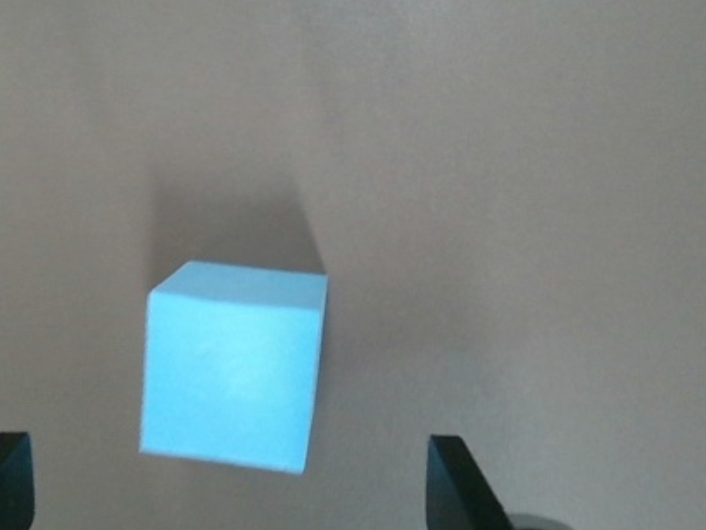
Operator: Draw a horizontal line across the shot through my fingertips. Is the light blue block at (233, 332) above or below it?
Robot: above
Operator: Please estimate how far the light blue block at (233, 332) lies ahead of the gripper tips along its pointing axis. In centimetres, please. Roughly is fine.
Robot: 7 centimetres
